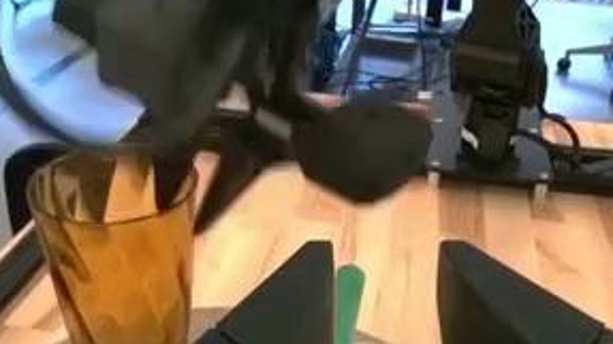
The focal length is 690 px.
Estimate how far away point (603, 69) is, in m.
3.296
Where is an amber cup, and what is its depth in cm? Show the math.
Pixel: (116, 238)
Endpoints: (56, 289), (191, 249)
Apparent size = sqrt((191 - 56)^2 + (289 - 249)^2) = 141 px
Actual size ≈ 7.4 cm
Depth = focal length * actual size / apparent size = 690 * 7.4 / 141 = 36.2 cm
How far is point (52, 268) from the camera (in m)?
0.367
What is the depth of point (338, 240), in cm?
61.9
